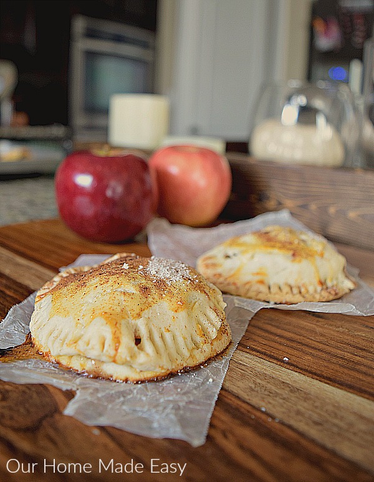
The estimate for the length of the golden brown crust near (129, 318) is 129 millimeters.
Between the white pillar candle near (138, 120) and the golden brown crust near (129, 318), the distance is 433 millimeters.
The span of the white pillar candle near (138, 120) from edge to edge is 72 millimeters.
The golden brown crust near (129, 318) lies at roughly 505 millimeters from the camera.
